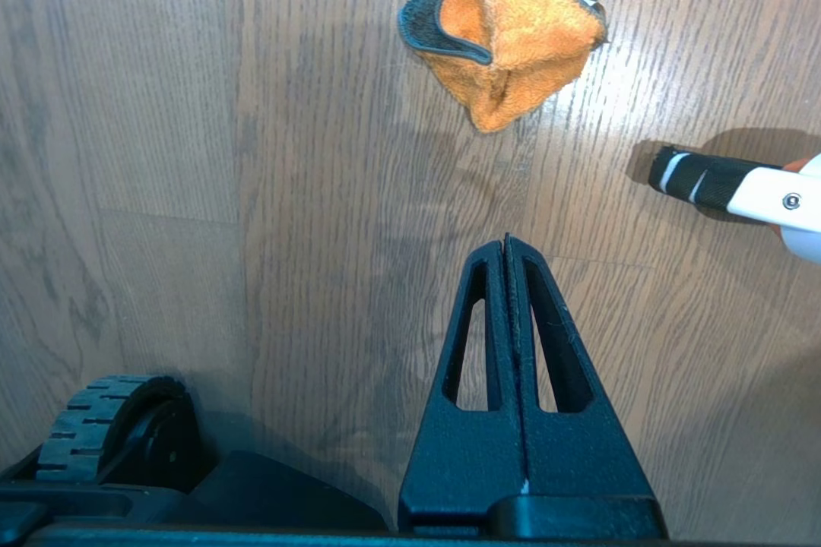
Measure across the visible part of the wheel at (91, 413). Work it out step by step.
True size ≈ 5.9 cm
Edge pixels: (74, 396), (122, 446)
Size in pixels = √((122 - 74)² + (446 - 396)²) = 69 px
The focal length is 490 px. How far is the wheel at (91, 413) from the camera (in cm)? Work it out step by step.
Distance = focal length × true size / size in pixels = 490 × 5.9 / 69 = 41.9 cm
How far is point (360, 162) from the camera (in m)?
0.416
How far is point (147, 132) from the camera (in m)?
0.414
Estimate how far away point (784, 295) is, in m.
0.453
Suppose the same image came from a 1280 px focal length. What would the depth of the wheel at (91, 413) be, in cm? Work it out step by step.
Distance = focal length × true size / size in pixels = 1280 × 5.9 / 69 = 109.4 cm
